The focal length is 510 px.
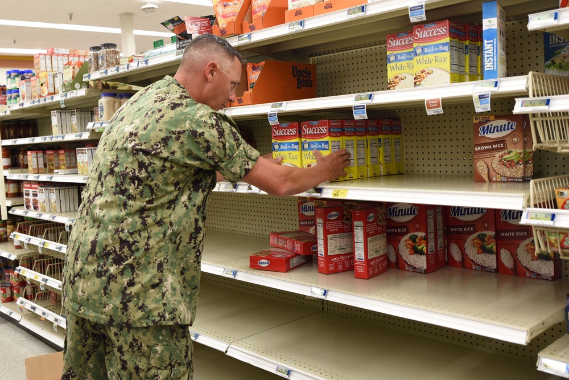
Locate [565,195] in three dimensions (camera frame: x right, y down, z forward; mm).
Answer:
(835, 17, 1515)

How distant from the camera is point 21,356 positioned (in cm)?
431

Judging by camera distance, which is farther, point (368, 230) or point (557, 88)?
point (368, 230)

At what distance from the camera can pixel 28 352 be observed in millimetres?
4402

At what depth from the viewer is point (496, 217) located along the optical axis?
2.19 m

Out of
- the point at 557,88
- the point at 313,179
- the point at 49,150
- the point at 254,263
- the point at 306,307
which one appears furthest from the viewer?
the point at 49,150

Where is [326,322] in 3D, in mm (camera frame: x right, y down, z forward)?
(243, 756, 2920)

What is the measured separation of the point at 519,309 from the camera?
1786 millimetres

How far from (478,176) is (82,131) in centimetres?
340

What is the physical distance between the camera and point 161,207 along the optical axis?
1.89m

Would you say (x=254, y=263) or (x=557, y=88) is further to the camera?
(x=254, y=263)

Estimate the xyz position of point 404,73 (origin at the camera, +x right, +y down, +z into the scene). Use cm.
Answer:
(48, -46, 204)

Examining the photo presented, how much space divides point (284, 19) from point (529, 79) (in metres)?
1.33

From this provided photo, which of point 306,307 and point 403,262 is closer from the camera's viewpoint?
point 403,262

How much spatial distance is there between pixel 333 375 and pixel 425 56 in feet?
4.59

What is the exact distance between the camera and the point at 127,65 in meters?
3.22

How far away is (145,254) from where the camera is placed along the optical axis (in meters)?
1.88

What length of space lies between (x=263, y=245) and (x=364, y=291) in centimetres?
118

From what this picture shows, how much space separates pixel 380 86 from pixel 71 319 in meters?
1.85

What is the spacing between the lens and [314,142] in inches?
93.5

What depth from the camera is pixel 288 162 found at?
8.27 ft

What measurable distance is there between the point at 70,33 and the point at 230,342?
10586mm

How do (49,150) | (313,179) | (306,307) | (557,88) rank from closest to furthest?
(557,88) < (313,179) < (306,307) < (49,150)
